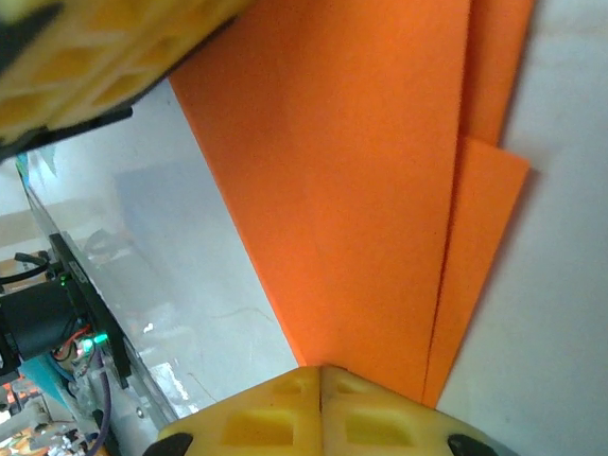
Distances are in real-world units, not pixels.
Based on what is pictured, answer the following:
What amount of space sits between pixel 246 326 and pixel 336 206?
0.214 feet

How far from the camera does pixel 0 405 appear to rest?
3.648 ft

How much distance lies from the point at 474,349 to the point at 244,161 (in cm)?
5.9

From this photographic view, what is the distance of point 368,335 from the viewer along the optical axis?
77 mm

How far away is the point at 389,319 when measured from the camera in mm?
71

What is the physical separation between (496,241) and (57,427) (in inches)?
58.00

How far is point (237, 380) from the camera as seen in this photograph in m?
0.145

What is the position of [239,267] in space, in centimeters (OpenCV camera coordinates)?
(-1.8, 1.1, 11.5)

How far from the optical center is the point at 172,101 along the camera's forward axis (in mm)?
116

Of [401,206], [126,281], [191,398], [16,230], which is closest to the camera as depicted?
[401,206]

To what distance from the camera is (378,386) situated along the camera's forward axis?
0.259ft

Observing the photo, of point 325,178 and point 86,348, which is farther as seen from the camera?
point 86,348

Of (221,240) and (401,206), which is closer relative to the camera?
(401,206)

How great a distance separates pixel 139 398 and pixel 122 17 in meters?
0.344

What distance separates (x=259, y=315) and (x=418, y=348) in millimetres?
56

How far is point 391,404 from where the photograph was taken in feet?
0.236

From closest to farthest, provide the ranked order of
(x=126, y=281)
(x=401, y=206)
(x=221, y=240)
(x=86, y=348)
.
(x=401, y=206) < (x=221, y=240) < (x=126, y=281) < (x=86, y=348)

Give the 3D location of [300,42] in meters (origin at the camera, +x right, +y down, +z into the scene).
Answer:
(0.000, -0.029, 0.066)

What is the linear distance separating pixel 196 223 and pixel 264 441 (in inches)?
2.94

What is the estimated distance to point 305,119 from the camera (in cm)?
7.1

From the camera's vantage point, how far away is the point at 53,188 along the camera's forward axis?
37.5 cm

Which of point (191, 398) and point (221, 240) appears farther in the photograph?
point (191, 398)

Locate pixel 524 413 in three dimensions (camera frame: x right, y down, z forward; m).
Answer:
(0.031, 0.026, 0.056)
